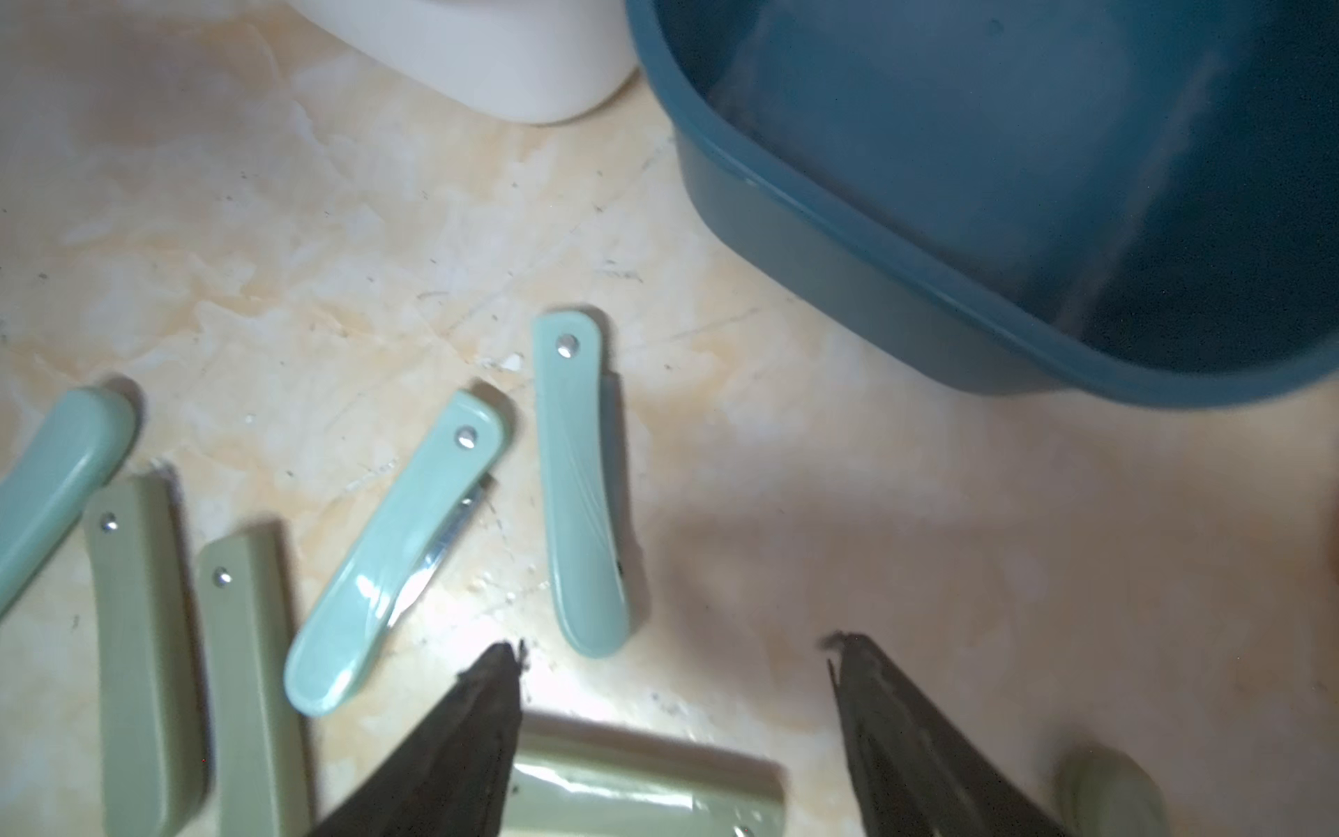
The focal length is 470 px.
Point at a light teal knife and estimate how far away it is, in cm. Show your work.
Location: (379, 582)
Edge pixels: (360, 536), (427, 579)
Apparent size = √((427 − 360)² + (579 − 536)²) = 80 px
Actual size ≈ 2.3 cm
Depth = focal length × actual size / apparent size = 470 × 2.3 / 80 = 13.5 cm
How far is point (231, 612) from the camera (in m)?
0.139
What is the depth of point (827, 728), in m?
0.140
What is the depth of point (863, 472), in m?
0.147
